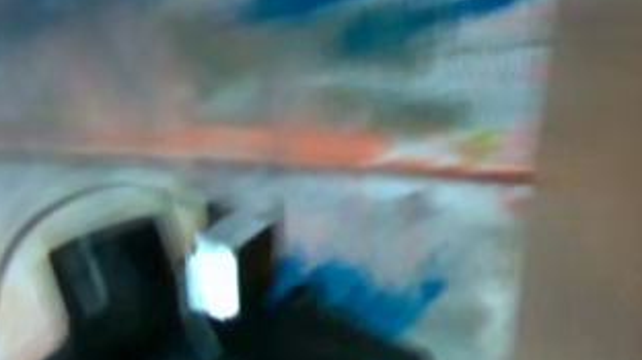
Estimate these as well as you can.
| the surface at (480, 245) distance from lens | 1231 mm |
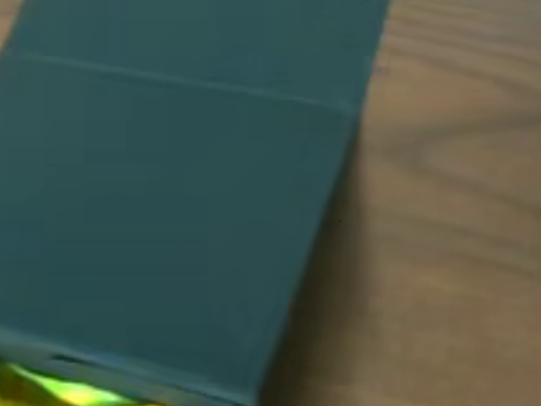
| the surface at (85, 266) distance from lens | 327 mm |
